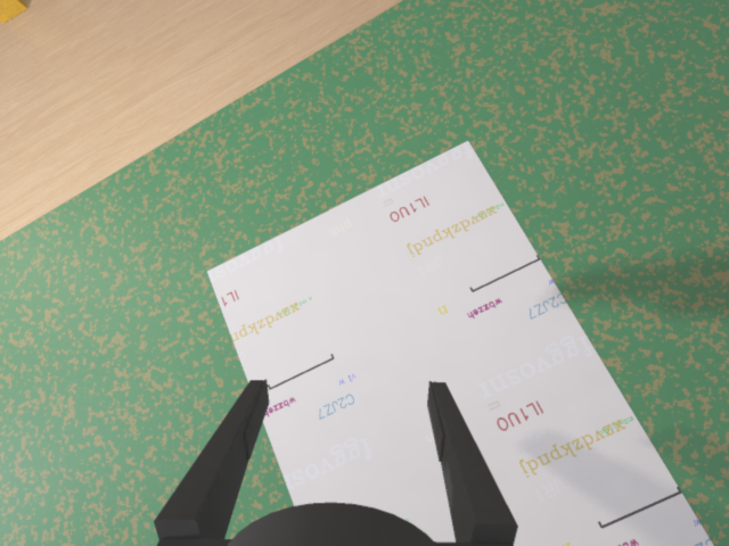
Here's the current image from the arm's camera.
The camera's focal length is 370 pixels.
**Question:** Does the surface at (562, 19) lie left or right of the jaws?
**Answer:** right

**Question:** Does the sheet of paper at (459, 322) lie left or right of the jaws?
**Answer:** right

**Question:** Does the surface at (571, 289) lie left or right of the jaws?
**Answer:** right

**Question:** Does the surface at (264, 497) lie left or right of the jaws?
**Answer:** left

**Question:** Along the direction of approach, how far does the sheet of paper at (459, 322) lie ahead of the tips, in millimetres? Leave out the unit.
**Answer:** 73

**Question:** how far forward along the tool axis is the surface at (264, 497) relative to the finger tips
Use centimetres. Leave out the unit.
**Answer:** 2.7

